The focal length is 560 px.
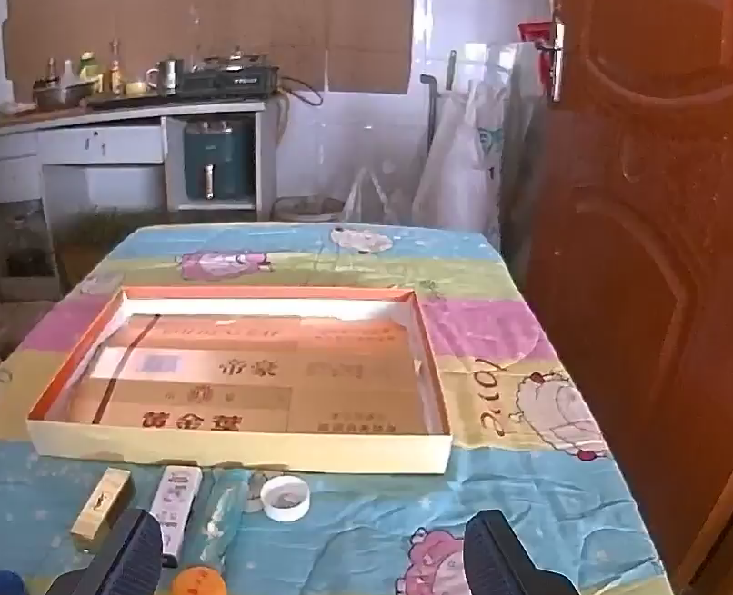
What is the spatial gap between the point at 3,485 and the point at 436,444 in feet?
0.992

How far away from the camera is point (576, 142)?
1030mm

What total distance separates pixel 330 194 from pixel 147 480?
2079 mm

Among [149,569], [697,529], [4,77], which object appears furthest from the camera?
[4,77]

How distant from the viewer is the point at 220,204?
6.390ft

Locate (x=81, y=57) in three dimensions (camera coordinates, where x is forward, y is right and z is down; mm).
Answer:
(2057, -1191, -1085)

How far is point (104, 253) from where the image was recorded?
1.944 meters

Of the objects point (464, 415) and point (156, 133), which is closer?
point (464, 415)

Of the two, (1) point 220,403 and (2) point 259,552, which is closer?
(2) point 259,552

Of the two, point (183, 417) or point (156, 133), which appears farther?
point (156, 133)

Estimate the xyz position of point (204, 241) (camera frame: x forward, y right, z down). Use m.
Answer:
(0.772, -0.227, -0.083)

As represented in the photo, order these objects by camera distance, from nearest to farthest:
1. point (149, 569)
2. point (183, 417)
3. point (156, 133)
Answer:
1. point (149, 569)
2. point (183, 417)
3. point (156, 133)

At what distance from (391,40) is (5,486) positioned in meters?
2.187

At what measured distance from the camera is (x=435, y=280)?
67.6 cm

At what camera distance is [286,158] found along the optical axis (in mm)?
2268

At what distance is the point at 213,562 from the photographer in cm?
27.7

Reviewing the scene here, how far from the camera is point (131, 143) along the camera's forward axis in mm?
1761

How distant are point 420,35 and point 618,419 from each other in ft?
5.913

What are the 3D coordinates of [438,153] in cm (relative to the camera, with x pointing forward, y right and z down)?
(174.0, 23.2, -46.1)

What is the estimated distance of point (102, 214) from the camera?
2126mm

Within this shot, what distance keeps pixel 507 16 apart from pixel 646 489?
78.37 inches

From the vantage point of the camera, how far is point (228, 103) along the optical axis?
1.705 meters

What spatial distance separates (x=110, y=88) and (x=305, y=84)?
32.74 inches
